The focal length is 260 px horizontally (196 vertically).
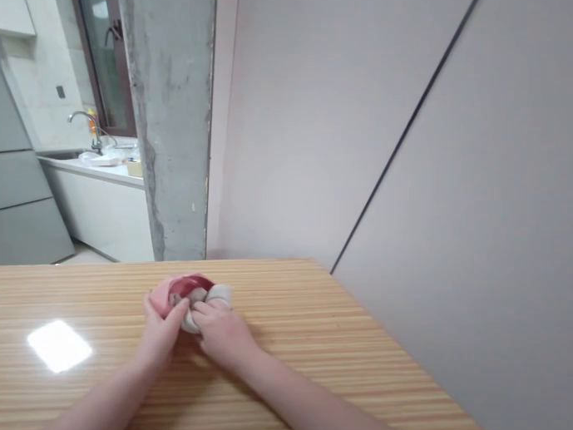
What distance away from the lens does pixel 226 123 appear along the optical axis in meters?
0.653

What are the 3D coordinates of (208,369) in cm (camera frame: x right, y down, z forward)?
(-9.7, 28.3, 31.2)

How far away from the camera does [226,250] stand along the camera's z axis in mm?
781

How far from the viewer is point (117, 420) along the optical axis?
0.618 feet

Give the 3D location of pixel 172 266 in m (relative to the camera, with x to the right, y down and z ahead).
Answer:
(-0.253, 0.154, 0.539)

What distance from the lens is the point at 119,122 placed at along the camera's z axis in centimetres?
173.6

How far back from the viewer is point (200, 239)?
77.4 centimetres

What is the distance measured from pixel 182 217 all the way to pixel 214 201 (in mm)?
133

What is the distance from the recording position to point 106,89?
1.660m

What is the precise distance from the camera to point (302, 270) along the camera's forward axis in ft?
2.059

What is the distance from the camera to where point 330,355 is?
1.312 ft

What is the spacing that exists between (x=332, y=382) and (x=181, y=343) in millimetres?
217

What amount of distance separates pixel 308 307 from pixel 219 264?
0.731ft

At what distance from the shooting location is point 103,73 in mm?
1608

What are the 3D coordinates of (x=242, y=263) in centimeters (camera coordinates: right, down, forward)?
(-9.9, 15.1, 60.8)
